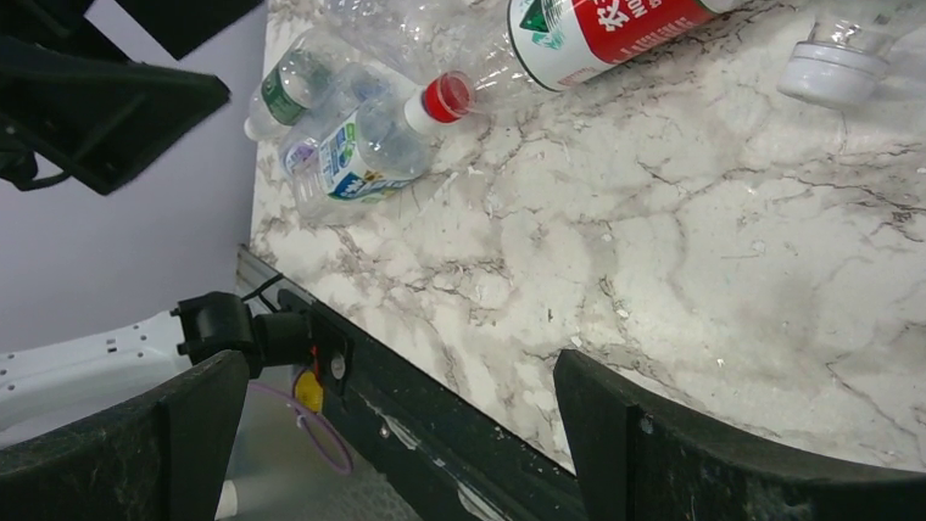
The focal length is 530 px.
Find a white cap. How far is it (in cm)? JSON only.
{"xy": [832, 76], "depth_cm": 18.8}
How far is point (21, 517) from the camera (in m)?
0.065
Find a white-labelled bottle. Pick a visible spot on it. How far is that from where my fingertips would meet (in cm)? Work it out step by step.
Where the fingertips would meet: pixel (397, 357), depth ≈ 14.9 cm
White-labelled bottle: pixel (373, 157), depth ≈ 41.6 cm
Ahead = object depth - fingertip depth = 41.6 - 14.9 = 26.7 cm
Right of the fingertips ≈ -3.1 cm
Down from the fingertips ≈ -12.4 cm
Straight-line distance = √(ahead² + right² + down²) = √(26.7² + (-3.1)² + (-12.4)²) = 29.6 cm
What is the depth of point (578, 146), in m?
0.329
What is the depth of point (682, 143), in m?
0.276
